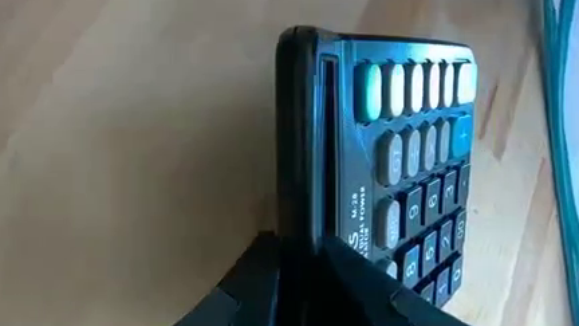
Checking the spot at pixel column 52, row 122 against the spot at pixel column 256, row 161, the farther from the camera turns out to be the spot at pixel column 256, row 161.
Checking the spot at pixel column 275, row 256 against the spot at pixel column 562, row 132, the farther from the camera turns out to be the spot at pixel column 562, row 132.
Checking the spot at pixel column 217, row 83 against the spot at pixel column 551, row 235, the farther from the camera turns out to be the spot at pixel column 551, row 235.
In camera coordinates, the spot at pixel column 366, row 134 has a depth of 111 millimetres.
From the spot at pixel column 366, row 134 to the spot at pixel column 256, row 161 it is 54 millimetres.
